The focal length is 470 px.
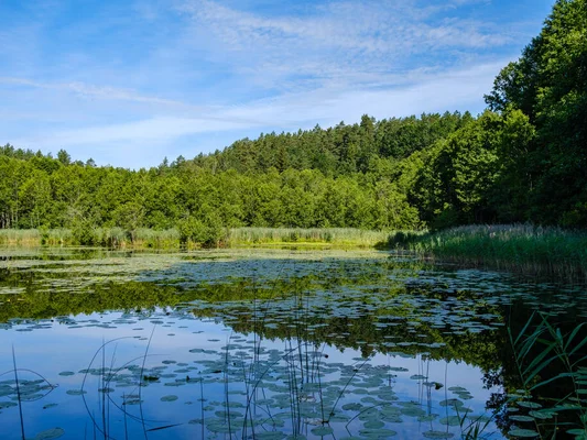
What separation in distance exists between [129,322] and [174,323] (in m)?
0.73

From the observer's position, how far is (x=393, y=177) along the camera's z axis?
78433 mm

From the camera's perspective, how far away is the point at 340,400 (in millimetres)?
4083

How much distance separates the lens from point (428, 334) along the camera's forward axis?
21.7ft

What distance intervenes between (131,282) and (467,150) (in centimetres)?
3348

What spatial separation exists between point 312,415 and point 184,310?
17.9ft

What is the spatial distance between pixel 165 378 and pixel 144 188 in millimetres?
55752

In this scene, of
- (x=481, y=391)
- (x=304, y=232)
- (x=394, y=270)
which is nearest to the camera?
(x=481, y=391)

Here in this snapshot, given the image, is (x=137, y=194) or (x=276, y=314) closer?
(x=276, y=314)

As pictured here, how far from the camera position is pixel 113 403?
4.09 m

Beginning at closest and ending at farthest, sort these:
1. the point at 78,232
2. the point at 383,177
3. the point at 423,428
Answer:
the point at 423,428 < the point at 78,232 < the point at 383,177

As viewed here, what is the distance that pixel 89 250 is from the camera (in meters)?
30.1

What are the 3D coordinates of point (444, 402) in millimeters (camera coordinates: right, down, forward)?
(1270, 1533, 3972)

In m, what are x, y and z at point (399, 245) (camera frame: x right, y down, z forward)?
(8.22, 2.01, 36.72)

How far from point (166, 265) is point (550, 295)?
42.8 feet

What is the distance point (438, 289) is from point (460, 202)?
107ft

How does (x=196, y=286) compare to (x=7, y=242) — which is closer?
(x=196, y=286)

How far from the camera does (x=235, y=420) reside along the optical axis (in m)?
3.58

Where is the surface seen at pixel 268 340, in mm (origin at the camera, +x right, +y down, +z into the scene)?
(-340, 1626, 6414)

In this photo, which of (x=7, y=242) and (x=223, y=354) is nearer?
(x=223, y=354)

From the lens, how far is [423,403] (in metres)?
4.05

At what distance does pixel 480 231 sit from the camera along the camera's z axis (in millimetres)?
22901

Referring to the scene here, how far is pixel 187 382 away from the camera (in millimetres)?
4631
